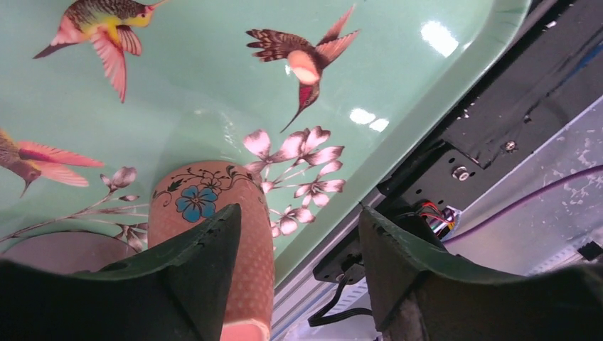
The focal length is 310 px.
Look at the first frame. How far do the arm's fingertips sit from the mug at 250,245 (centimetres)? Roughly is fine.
4 centimeters

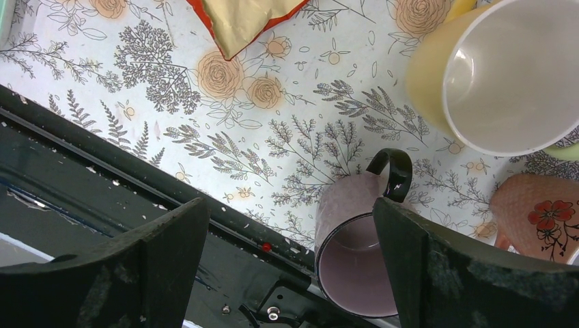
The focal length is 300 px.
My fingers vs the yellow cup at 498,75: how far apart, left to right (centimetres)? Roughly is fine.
right: 15 centimeters

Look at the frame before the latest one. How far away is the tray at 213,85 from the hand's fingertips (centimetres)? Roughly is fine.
9 centimeters

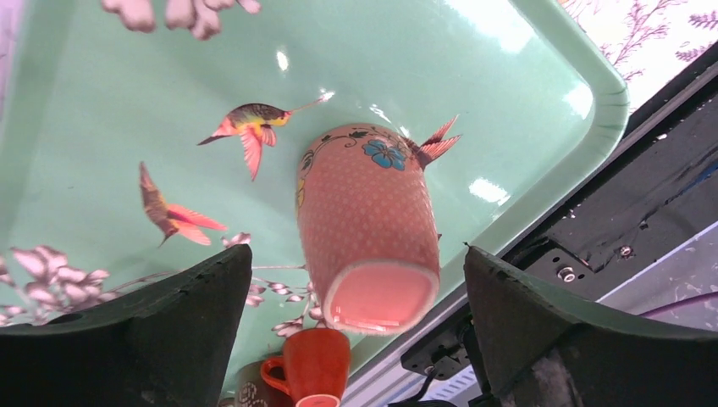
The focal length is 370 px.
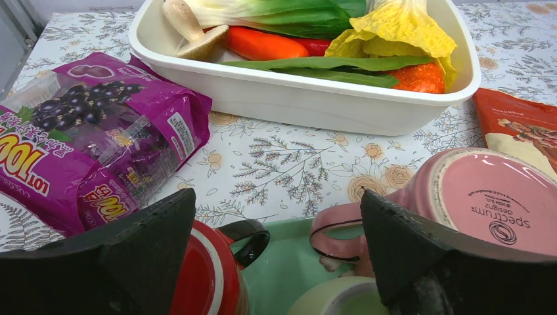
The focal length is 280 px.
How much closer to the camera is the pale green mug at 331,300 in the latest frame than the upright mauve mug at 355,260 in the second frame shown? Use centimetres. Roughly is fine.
16 centimeters

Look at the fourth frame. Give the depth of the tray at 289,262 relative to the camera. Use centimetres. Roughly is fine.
23 centimeters

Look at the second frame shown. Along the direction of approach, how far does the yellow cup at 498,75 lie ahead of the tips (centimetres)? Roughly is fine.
11 centimeters

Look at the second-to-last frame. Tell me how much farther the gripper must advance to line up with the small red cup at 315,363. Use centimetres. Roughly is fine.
2 centimeters

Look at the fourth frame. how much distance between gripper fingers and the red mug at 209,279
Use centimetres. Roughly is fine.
5 centimeters

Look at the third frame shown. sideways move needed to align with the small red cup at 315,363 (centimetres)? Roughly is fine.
left: 4 centimeters

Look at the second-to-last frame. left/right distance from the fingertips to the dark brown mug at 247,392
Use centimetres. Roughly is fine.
left: 10 centimeters

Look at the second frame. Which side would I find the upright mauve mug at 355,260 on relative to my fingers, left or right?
right

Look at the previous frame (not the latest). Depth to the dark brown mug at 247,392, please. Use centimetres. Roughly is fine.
34 centimeters

